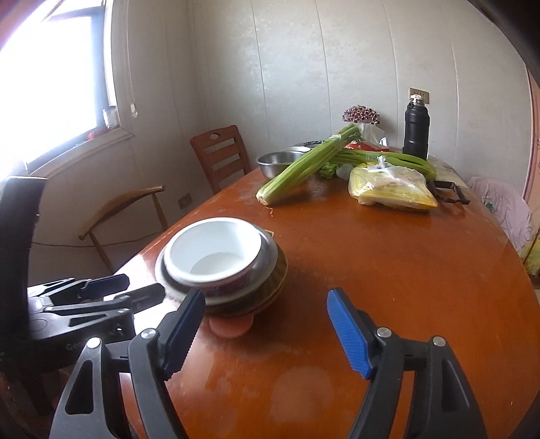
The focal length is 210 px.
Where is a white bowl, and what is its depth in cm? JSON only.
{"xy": [211, 253], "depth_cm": 27.4}
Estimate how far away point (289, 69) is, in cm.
91.4
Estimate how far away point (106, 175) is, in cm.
75.0
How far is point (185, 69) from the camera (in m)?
0.973
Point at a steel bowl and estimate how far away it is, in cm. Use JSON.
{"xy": [270, 168], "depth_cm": 56.1}
